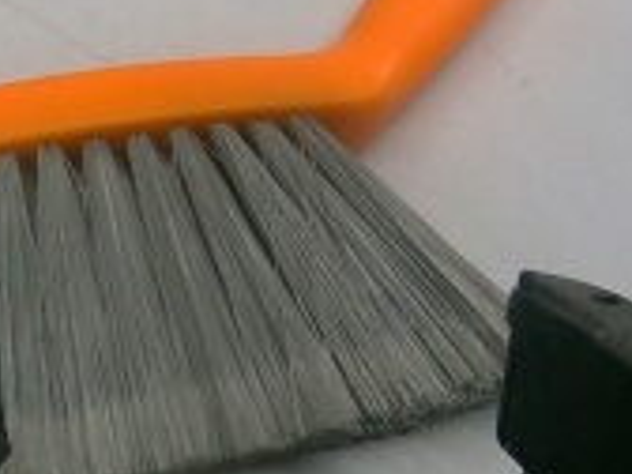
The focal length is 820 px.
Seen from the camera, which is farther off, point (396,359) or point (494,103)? Point (494,103), by depth.
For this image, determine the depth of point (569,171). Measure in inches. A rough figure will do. Depth: 7 inches.
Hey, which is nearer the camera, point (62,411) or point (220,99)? Point (62,411) is closer.
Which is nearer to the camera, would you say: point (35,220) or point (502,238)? point (35,220)
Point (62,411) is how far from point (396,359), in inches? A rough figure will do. They're about 2 inches apart.
